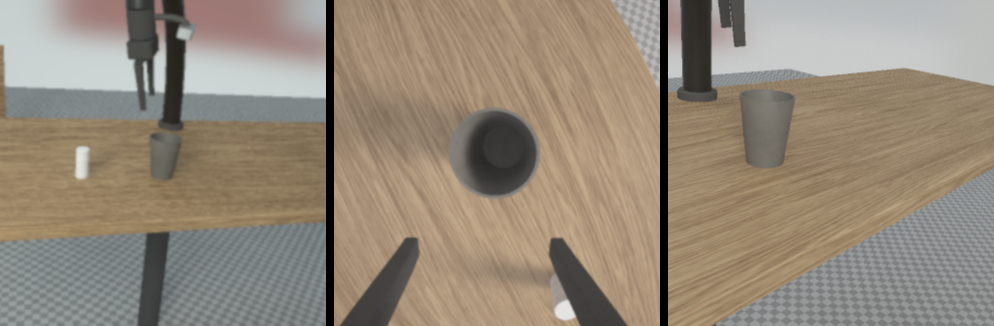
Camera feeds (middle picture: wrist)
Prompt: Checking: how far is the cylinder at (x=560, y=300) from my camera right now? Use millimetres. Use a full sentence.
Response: The photo places the cylinder at (x=560, y=300) at a depth of 298 millimeters.

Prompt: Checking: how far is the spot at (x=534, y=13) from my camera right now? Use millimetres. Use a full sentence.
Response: The photo places the spot at (x=534, y=13) at a depth of 332 millimeters.

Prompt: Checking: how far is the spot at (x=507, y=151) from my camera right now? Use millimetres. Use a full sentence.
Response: The photo places the spot at (x=507, y=151) at a depth of 354 millimeters.

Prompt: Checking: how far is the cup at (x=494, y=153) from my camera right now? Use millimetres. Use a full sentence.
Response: The photo places the cup at (x=494, y=153) at a depth of 356 millimeters.

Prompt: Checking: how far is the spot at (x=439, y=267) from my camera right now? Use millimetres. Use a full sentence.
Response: The photo places the spot at (x=439, y=267) at a depth of 388 millimeters.

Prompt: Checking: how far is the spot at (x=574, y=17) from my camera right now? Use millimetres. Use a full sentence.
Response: The photo places the spot at (x=574, y=17) at a depth of 328 millimeters.

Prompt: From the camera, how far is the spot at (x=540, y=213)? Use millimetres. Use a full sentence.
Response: Measured from the camera, the spot at (x=540, y=213) is 362 millimeters away.

